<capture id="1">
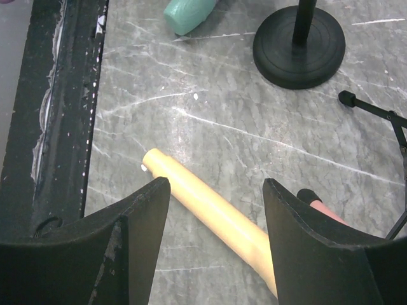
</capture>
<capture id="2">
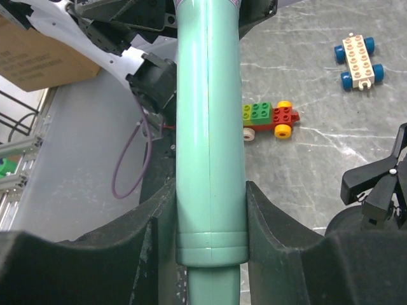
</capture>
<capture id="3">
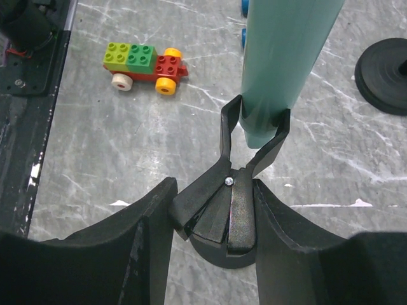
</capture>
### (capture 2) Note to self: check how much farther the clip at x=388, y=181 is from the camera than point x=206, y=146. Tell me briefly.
About 1.8in further away.

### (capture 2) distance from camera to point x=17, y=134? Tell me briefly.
Close to 85.0in.

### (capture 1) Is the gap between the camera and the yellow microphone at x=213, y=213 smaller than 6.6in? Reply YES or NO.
NO

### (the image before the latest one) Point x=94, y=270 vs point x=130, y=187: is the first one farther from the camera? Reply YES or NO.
NO

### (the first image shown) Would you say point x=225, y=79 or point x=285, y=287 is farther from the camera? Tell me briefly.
Point x=225, y=79, by depth.

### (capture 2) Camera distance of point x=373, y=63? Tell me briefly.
Somewhere near 17.7in.

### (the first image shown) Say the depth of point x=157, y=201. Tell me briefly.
Approximately 5.1in.

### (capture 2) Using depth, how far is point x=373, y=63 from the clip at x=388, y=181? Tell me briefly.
It's about 14.8in.

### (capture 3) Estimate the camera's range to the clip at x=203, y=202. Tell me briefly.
Somewhere near 4.9in.

